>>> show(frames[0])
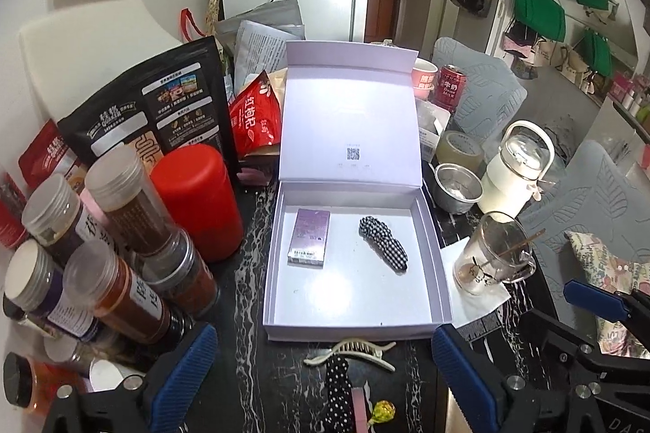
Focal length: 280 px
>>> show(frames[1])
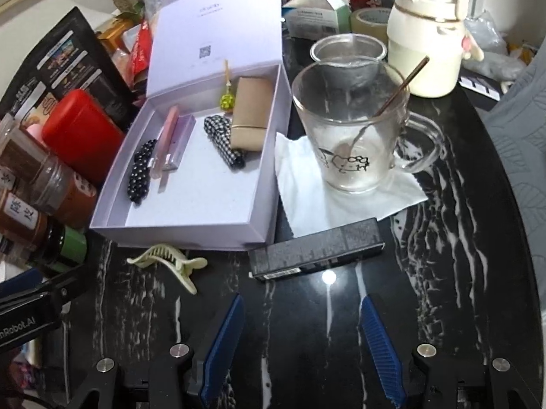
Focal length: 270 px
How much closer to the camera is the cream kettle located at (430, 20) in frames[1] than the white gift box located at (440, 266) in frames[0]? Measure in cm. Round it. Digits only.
15
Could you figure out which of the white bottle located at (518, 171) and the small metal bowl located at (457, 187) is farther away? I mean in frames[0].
small metal bowl
